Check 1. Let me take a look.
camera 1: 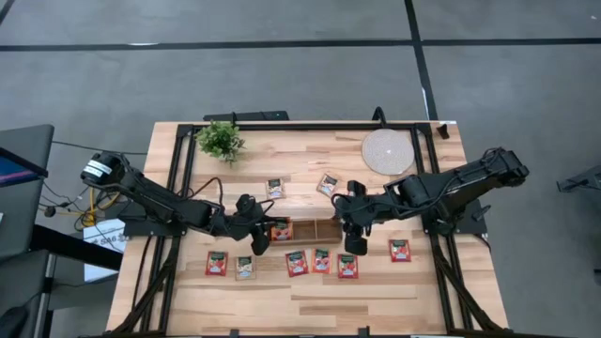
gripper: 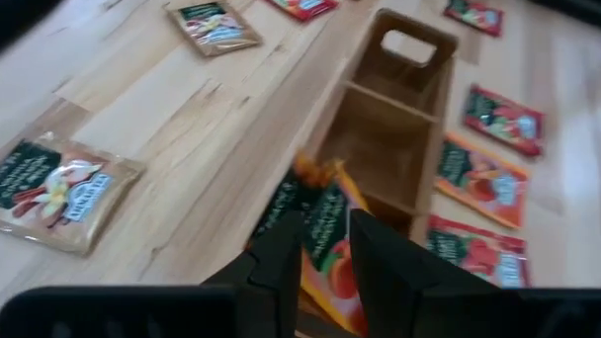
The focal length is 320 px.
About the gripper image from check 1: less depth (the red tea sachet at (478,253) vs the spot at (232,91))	The red tea sachet at (478,253)
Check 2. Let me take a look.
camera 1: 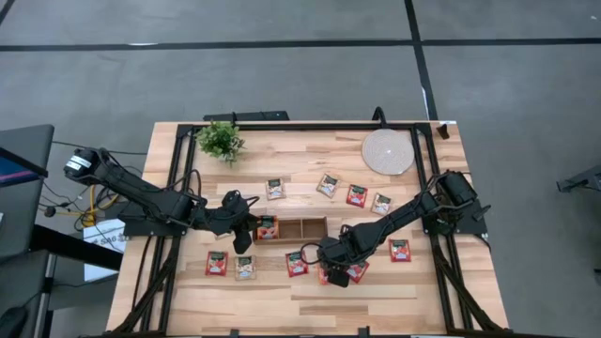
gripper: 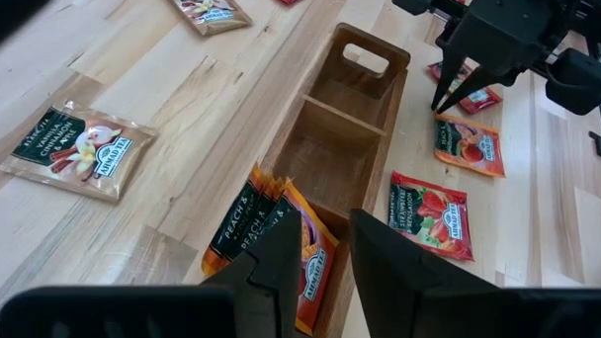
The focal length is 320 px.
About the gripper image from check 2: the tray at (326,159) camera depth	26.9 centimeters
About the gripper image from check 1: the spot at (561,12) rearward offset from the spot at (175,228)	26.4 centimeters
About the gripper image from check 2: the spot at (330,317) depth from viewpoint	17.1 centimeters
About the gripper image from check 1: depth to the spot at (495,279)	20.9 centimeters
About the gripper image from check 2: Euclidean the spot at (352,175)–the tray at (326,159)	2.5 centimeters
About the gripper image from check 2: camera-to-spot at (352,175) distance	26.7 centimeters
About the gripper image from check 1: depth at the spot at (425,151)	20.9 centimeters
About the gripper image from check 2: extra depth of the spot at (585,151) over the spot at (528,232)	8.0 centimeters
